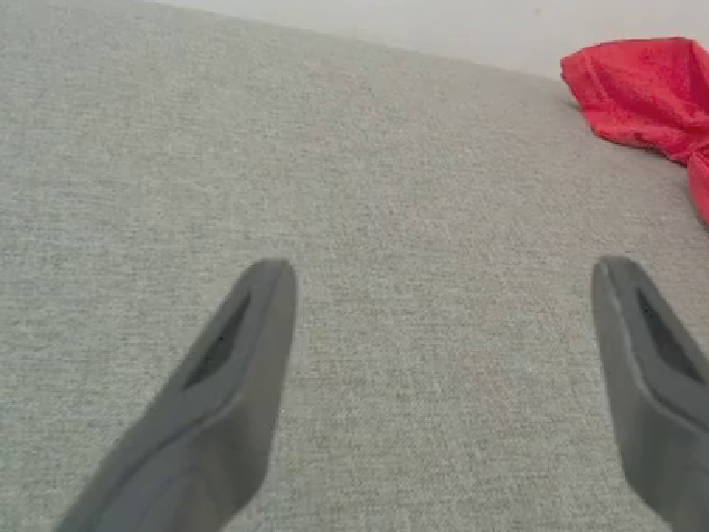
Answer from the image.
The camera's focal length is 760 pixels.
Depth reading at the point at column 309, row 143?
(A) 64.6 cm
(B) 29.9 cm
(B) 29.9 cm
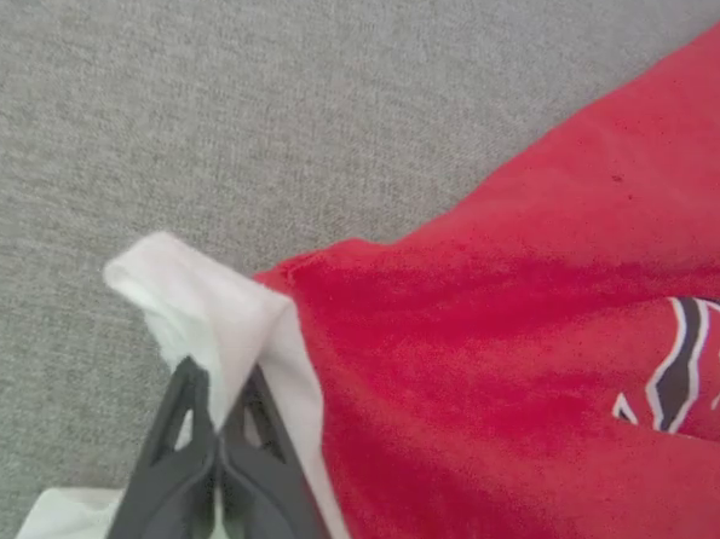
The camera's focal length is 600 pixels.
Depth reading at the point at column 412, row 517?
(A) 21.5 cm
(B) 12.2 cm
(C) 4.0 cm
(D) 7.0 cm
(B) 12.2 cm
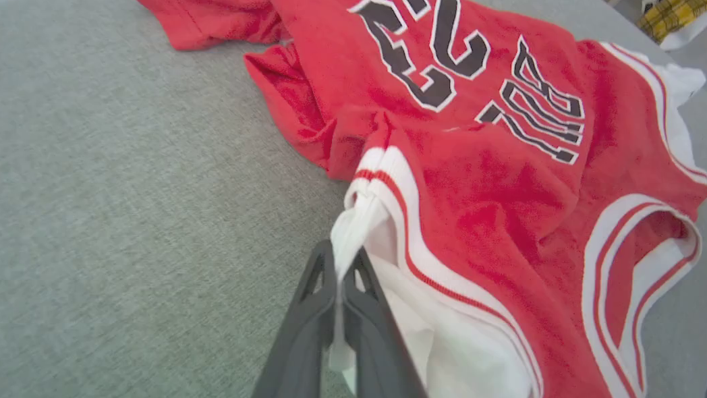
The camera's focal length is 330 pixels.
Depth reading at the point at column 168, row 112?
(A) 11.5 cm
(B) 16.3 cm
(B) 16.3 cm
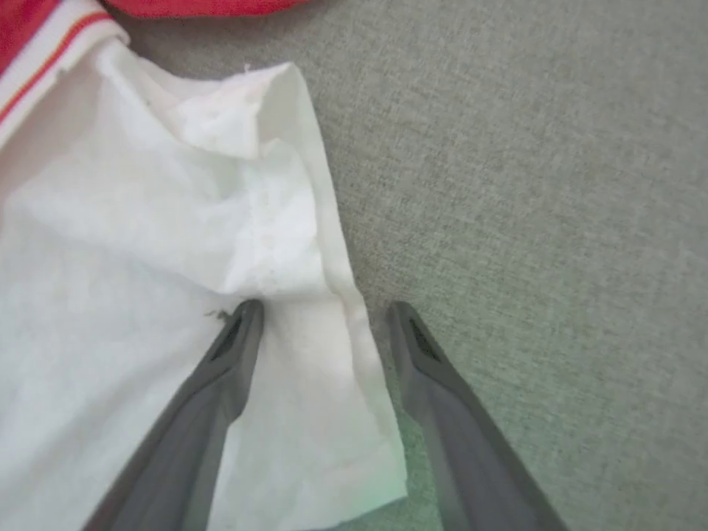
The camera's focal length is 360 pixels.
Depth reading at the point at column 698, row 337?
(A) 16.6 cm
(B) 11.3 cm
(B) 11.3 cm
